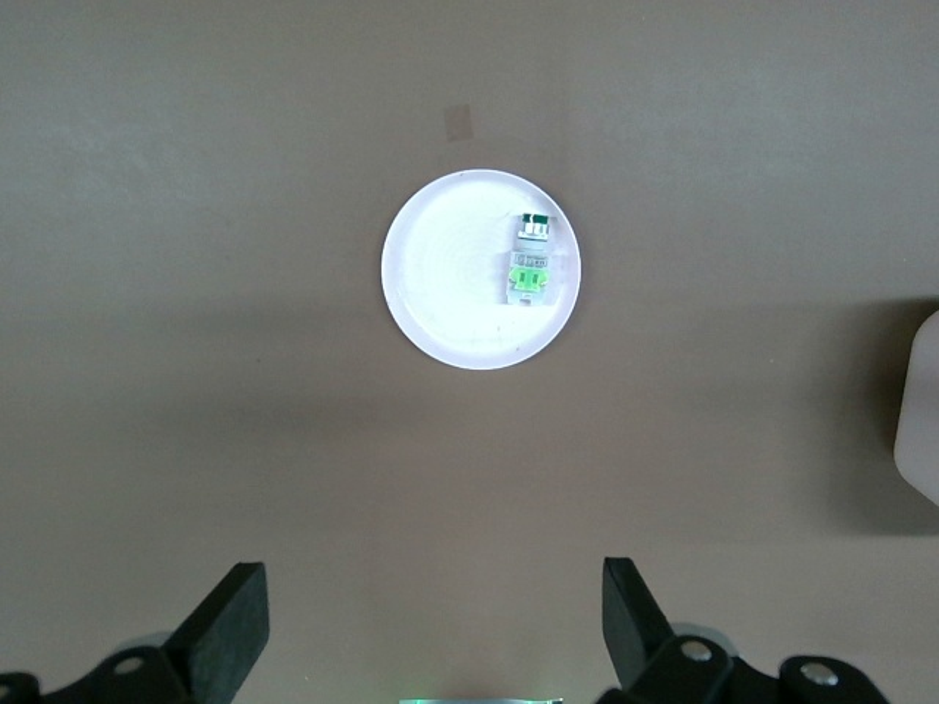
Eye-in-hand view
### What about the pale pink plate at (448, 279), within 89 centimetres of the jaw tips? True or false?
true

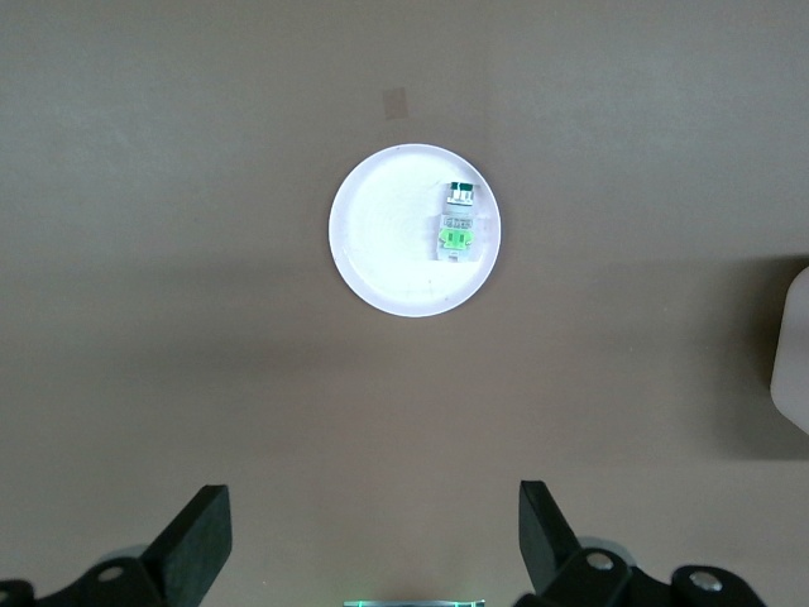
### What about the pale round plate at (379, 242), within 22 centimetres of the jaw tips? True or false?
false

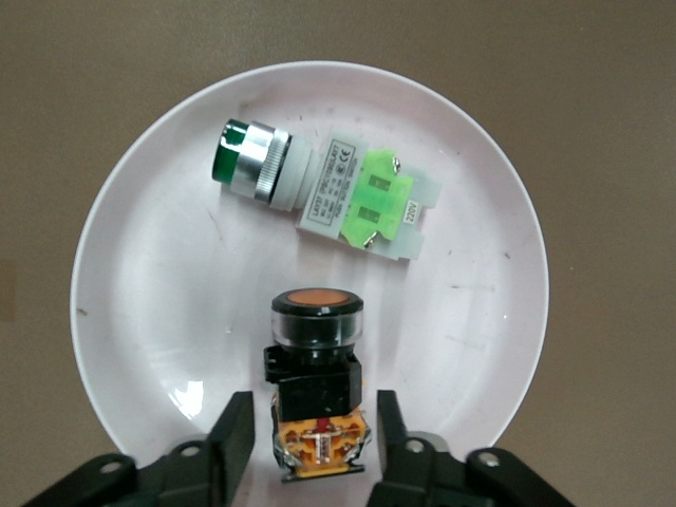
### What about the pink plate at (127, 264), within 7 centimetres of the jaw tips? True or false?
false

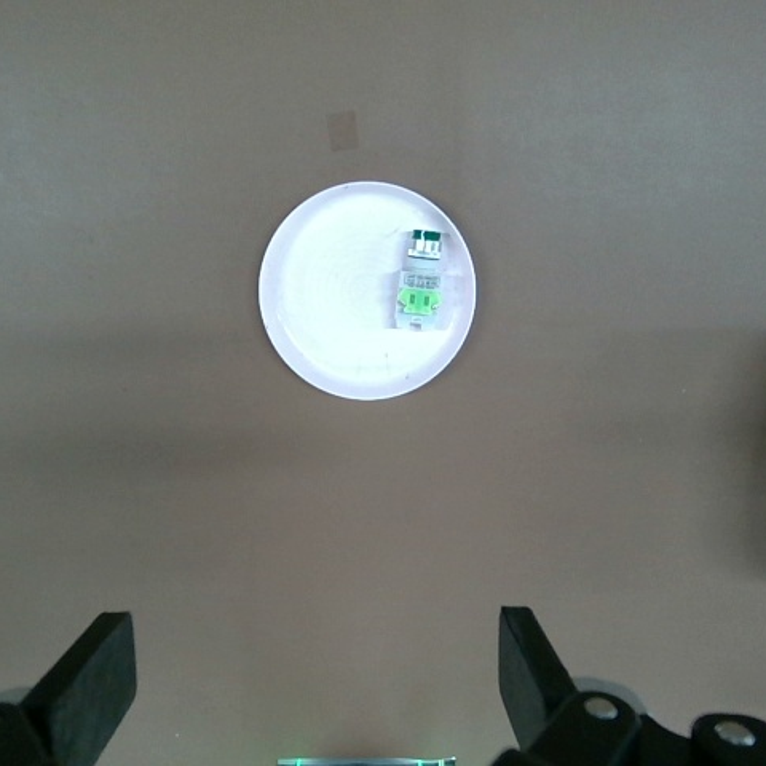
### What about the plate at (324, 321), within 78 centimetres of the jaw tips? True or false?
true

